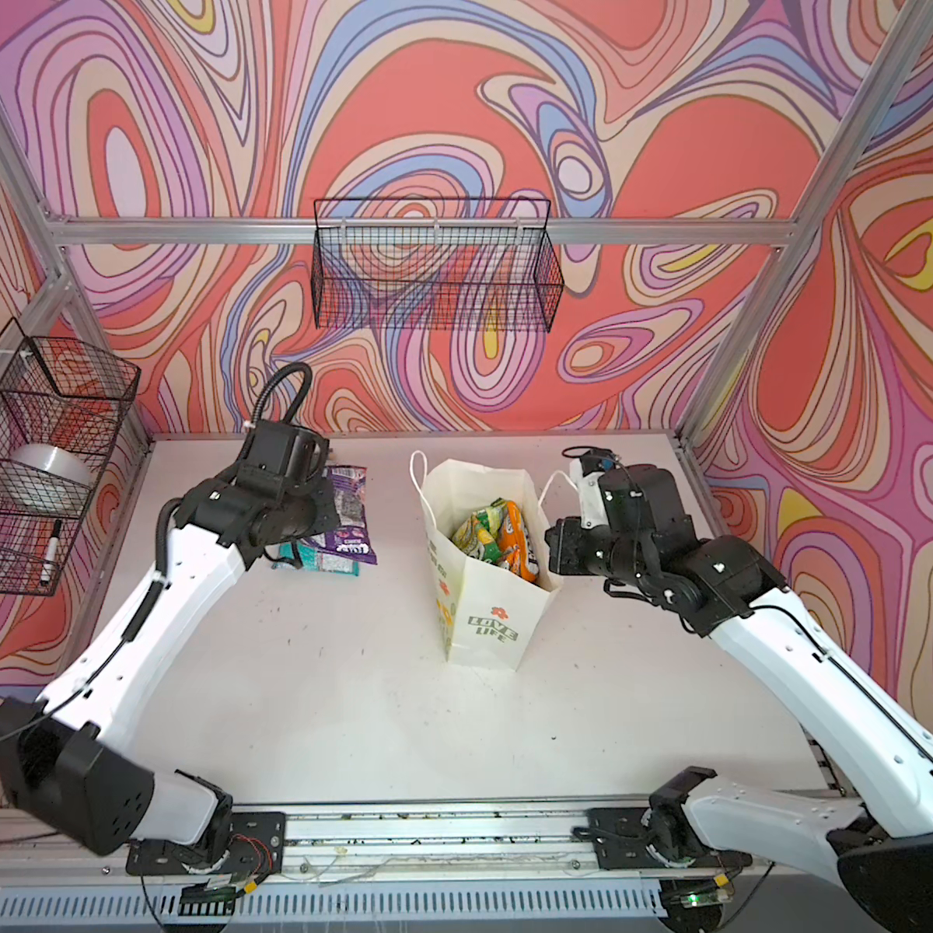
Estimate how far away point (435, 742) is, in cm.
83.9
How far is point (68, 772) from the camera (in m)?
0.389
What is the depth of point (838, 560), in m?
0.857
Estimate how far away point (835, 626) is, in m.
0.861
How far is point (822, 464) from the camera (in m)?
0.886
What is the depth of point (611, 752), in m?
0.827
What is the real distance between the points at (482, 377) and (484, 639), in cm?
57.1
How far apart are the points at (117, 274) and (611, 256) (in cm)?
85.7
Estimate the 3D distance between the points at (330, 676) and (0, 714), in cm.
57.7
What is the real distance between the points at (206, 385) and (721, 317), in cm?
101.3
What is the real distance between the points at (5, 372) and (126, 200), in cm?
33.7
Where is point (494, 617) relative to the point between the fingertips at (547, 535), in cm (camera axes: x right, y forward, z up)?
-6.2, 4.5, -11.9
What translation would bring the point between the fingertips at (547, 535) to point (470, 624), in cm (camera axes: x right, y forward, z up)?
-9.2, 7.0, -13.5
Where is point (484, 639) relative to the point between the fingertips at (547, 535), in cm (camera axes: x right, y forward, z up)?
-7.0, 8.4, -16.0
